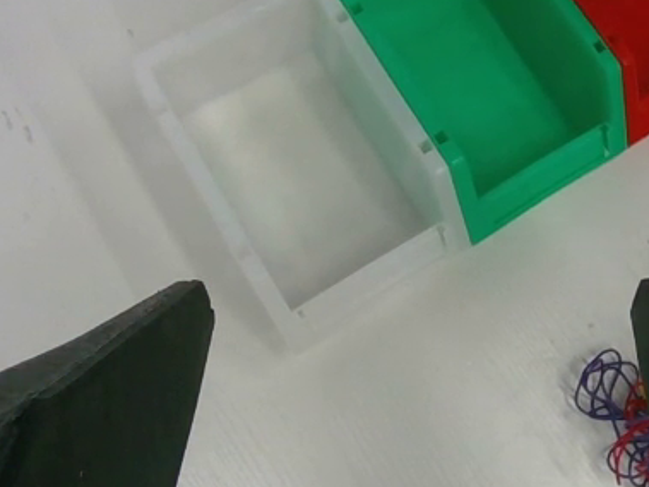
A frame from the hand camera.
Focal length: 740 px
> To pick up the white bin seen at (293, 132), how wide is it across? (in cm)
11.9 cm
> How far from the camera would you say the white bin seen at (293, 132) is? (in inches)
18.7 in
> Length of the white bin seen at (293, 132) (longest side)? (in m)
0.176 m
